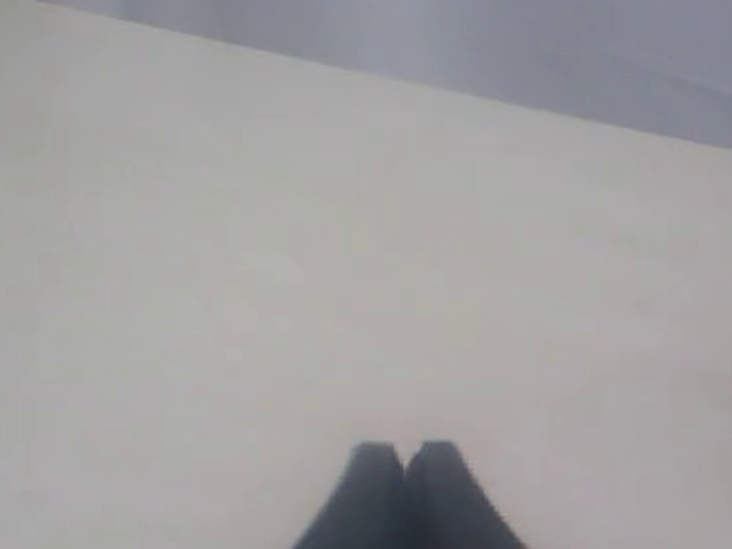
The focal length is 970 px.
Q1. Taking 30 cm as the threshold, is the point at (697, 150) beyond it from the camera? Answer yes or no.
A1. Yes

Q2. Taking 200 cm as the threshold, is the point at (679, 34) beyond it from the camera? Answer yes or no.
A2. No

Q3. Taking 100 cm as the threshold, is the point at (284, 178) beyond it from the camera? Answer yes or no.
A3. No

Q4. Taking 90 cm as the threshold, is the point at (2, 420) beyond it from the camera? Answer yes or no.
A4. No

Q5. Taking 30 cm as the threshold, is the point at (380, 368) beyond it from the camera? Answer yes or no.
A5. Yes

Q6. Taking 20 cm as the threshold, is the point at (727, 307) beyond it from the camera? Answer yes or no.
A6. Yes

